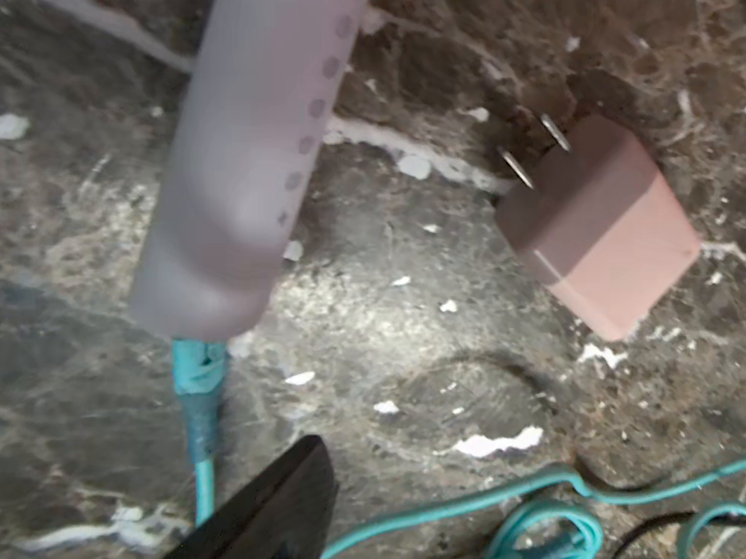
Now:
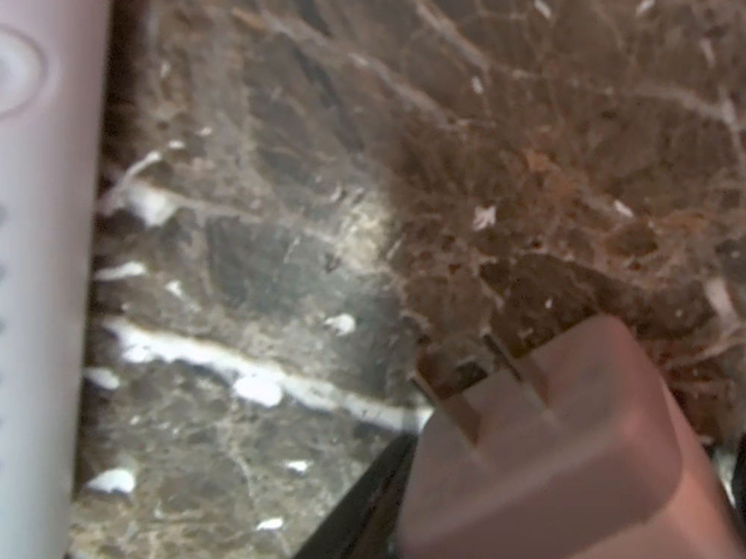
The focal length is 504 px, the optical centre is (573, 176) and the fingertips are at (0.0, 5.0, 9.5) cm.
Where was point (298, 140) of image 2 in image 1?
out of view
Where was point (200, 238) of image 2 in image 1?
[397, 46]
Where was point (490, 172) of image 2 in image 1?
[579, 15]
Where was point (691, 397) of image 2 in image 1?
[665, 166]
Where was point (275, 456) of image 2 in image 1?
[416, 222]
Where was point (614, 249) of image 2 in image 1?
[637, 69]
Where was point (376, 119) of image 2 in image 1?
out of view
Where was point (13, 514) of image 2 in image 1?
[288, 227]
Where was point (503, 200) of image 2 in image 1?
[583, 34]
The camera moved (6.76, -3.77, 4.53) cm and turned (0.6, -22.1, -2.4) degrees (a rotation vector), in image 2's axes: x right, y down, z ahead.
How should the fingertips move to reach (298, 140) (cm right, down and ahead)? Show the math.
Match in image 1: out of view, so can't triangulate
Depth by eye ≈ 7.7 cm
Right of the camera = (x − centre x) × depth ÷ focal length = (298 − 573) × 7.7 ÷ 504 = -4.2 cm
Down from the camera = (y − centre y) × depth ÷ focal length = (140 − 176) × 7.7 ÷ 504 = -0.5 cm
Offset = (right, down, depth) − fingertips = (-4.2, -0.5, 7.7) − (0.0, 5.0, 9.5) = (-4.2, -5.5, -1.8) cm
Between the fingers? no
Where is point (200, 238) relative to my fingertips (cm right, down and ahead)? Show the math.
Match in image 1: (397, 46)
Lens distortion: small
Without the rotation = (397, 46) rotated by (-0.6, 22.1, 2.4) degrees = (603, 55)
Parallax in x = 603 − 200 = 403 px
Pixels from centre = 603 − 573 = 30 px
Depth = (focal length × move right − pixels from centre × move ahead) ÷ parallax = (504 × 6.76 − 30 × 4.53) ÷ 403 = (3407.04 − 135.9) ÷ 403 = 3271.14 ÷ 403 = 8.1 cm
Right of the camera = (x − centre x) × depth ÷ focal length = (200 − 573) × 8.1 ÷ 504 = -6.0 cm
Down from the camera = (y − centre y) × depth ÷ focal length = (238 − 176) × 8.1 ÷ 504 = 1.0 cm
Offset = (right, down, depth) − fingertips = (-6.0, 1.0, 8.1) − (0.0, 5.0, 9.5) = (-6.0, -4.0, -1.4) cm
Between the fingers? no
